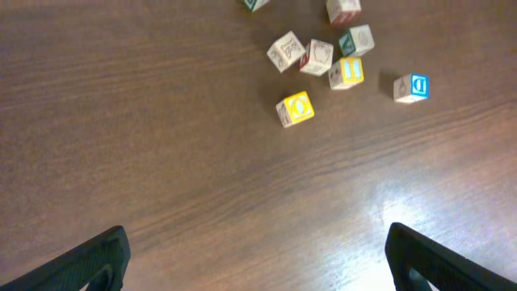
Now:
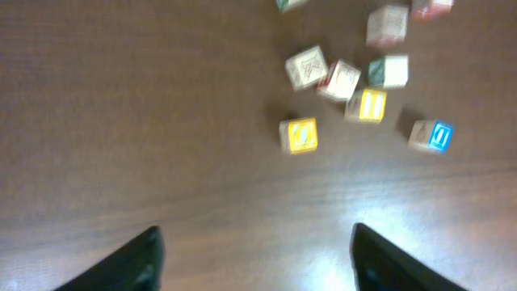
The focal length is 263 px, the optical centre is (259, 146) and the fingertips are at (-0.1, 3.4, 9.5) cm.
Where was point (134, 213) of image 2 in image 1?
[162, 215]
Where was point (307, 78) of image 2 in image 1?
[289, 58]
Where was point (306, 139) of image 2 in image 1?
[303, 111]
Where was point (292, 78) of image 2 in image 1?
[276, 63]
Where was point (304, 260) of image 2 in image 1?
[334, 231]
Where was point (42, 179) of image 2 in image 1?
[72, 198]
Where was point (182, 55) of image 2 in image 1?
[178, 64]
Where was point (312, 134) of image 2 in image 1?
[307, 105]
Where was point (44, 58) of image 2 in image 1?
[59, 88]
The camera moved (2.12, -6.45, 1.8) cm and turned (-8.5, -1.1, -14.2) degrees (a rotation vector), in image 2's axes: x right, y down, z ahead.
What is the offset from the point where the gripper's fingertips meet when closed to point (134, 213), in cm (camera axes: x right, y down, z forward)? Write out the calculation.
In image 1: (162, 215)
Lens distortion: small
Corrected for the turn = (162, 215) rotated by (8.5, 1.1, 14.2) degrees = (161, 150)
Parallax in y = 150 − 213 = -63 px
Pixels from centre = 150 − 146 = 4 px
Depth = (focal length × move down − pixels from centre × move ahead) / parallax = (263 × (-6.45) − 4 × 1.8) / (-63) = (-1696.35 − 7.2) / (-63) = -1703.55 / (-63) = 27.0 cm
Right of the camera ≈ -13.0 cm
Down from the camera ≈ 7.0 cm
Offset = (right, down, depth) − fingertips = (-13.0, 7.0, 27.0) − (-0.1, 3.4, 9.5) = (-12.9, 3.6, 17.5) cm
Would the fingertips close on that exact spot? no
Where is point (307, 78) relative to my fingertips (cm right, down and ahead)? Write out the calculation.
In image 1: (289, 58)
Lens distortion: small
Corrected for the turn = (289, 58) rotated by (8.5, 1.1, 14.2) degrees = (323, 24)
Parallax in y = 24 − 78 = -54 px
Pixels from centre = 24 − 146 = -122 px
Depth = (focal length × move down − pixels from centre × move ahead) / parallax = (263 × (-6.45) − (-122) × 1.8) / (-54) = (-1696.35 − (-219.6)) / (-54) = -1476.75 / (-54) = 27.3 cm
Right of the camera = (x − centre x) × depth / focal length = (307 − 259) × 27.3 / 263 = 5.0 cm
Down from the camera = (y − centre y) × depth / focal length = (78 − 146) × 27.3 / 263 = -7.1 cm
Offset = (right, down, depth) − fingertips = (5.0, -7.1, 27.3) − (-0.1, 3.4, 9.5) = (5.1, -10.5, 17.8) cm
Would the fingertips close on that exact spot? no
